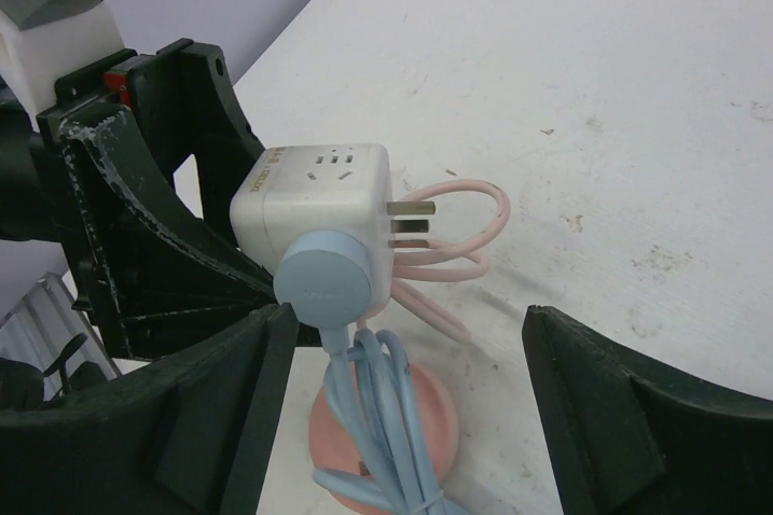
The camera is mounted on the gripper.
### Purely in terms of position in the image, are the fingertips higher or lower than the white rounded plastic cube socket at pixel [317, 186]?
lower

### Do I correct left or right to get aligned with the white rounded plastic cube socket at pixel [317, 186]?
left

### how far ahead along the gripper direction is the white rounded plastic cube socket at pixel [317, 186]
5 cm

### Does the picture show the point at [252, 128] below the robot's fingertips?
no

